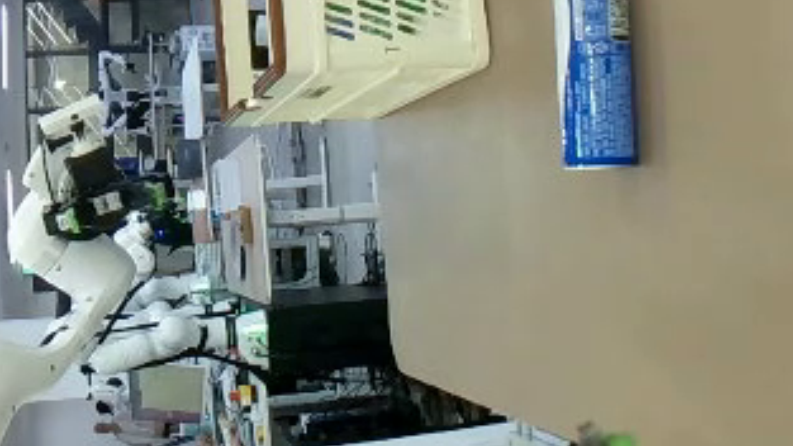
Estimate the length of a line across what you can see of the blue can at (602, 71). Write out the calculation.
Real span ≈ 5.3 cm
Opposite edges: (559, 74), (635, 70)
Apparent span = √((635 − 559)² + (74 − 70)²) = 76 px
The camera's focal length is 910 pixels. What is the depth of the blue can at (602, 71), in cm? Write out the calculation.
Depth = focal length × real span / apparent span = 910 × 5.3 / 76 = 63.5 cm
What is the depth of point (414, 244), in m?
1.084
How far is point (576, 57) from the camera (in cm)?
60.0
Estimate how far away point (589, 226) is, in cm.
68.8
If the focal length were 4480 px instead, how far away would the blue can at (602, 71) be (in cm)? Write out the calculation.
Depth = focal length × real span / apparent span = 4480 × 5.3 / 76 = 312.4 cm
